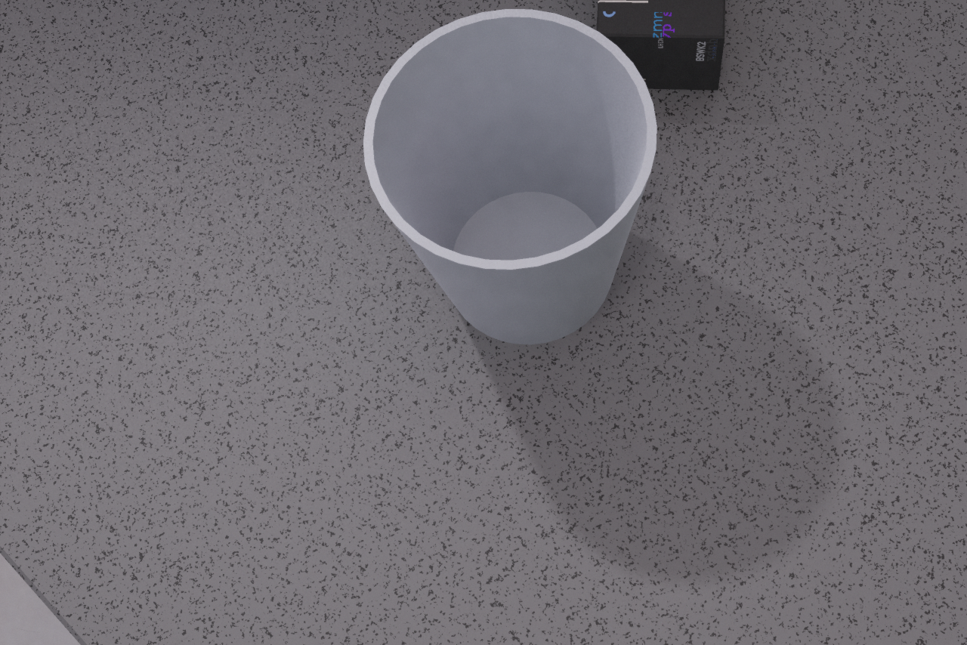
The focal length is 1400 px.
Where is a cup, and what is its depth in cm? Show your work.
Pixel: (514, 165)
Opposite edges: (452, 303), (554, 13)
Span in pixels = sqrt((554 - 452)**2 + (303 - 13)**2) = 307 px
Physical span ~ 10.3 cm
Depth = focal length * physical span / span in pixels = 1400 * 10.3 / 307 = 47.0 cm
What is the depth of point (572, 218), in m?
0.529
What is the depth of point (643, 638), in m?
0.475
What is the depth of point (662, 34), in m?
0.514
